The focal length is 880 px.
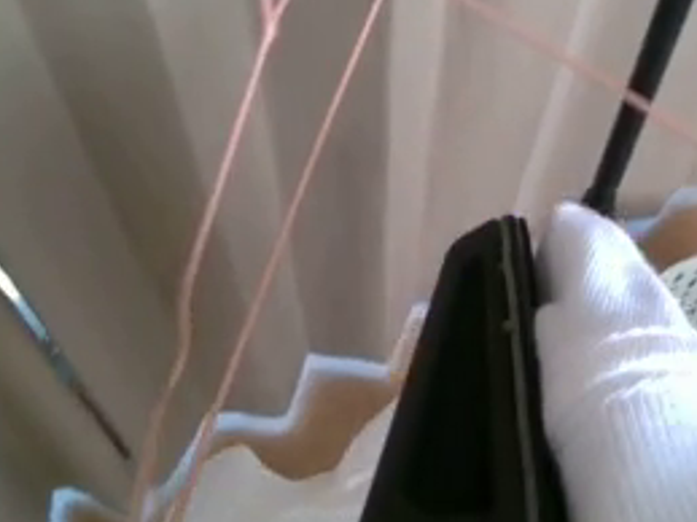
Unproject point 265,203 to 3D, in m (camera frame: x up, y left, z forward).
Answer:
(0.063, 0.087, 0.985)

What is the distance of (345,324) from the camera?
1.305 m

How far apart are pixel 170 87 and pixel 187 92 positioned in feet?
0.060

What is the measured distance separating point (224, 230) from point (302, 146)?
12.3 centimetres

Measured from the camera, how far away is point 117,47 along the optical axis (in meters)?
0.716

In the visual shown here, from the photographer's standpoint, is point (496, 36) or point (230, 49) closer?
point (230, 49)

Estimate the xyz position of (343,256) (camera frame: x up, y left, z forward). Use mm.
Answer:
(5, 3, 1149)

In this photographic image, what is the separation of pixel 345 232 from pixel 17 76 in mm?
479

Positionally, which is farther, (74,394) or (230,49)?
(74,394)

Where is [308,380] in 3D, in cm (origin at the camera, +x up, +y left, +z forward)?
(-19.2, 6.0, 143.1)

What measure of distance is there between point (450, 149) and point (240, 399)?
479mm

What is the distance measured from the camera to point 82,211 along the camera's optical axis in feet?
2.777

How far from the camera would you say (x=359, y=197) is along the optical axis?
3.411ft

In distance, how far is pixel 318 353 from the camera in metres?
1.369

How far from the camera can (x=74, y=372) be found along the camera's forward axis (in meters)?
0.991

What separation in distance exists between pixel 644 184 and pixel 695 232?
31.1cm

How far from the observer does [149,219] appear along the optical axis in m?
0.908

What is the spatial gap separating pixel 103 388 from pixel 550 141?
62.2cm

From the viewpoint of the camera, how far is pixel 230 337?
115.1 centimetres

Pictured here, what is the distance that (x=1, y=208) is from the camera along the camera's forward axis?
0.769 meters
